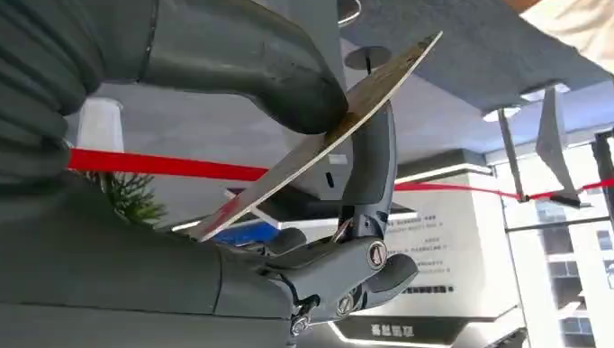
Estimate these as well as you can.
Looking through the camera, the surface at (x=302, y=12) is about 1.19 metres away.
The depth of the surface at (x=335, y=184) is 1.08 metres.
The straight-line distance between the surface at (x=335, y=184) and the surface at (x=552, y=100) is 2.52 metres.
